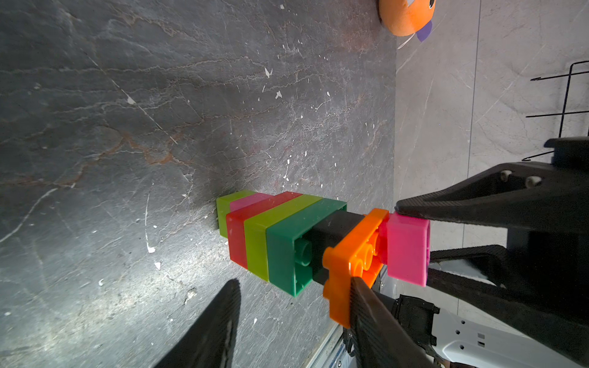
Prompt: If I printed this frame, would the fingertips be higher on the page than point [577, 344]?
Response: yes

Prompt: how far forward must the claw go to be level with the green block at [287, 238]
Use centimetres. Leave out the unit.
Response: 1.8

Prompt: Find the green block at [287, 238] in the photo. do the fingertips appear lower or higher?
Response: lower

